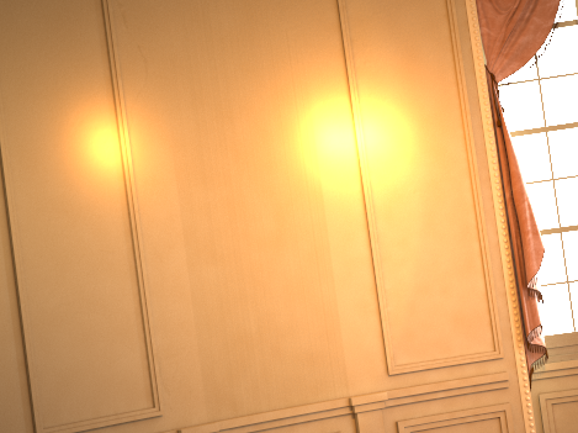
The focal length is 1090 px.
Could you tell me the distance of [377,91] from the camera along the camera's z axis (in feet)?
20.8

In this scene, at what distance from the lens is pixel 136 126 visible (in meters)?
5.73

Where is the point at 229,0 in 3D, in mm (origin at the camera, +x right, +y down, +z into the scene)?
(-314, -1176, 6122)

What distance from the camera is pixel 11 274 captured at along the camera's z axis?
5.13 meters

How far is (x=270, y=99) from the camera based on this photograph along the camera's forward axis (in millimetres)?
6133

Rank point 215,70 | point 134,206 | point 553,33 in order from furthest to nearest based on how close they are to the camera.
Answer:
point 553,33, point 215,70, point 134,206

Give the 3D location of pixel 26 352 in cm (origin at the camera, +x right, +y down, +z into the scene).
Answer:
(-118, 62, 508)

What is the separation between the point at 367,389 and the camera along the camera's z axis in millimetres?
6088

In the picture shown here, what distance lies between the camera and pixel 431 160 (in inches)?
249

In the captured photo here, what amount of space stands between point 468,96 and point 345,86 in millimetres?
738

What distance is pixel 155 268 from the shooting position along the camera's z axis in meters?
5.66

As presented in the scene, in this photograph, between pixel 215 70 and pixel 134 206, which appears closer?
pixel 134 206

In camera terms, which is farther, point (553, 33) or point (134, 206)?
point (553, 33)

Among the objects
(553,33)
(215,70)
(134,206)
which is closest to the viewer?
(134,206)

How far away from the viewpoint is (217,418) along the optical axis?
18.7ft

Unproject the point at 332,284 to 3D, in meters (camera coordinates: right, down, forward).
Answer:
(0.24, 0.38, 6.11)

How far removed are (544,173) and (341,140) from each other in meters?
1.30

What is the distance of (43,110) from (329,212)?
1647mm

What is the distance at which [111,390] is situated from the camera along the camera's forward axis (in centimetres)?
539

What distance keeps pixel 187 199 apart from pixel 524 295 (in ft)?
6.52

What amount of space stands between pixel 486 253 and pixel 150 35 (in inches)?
87.4

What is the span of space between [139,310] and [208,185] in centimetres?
78

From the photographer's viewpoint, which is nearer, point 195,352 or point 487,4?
point 195,352
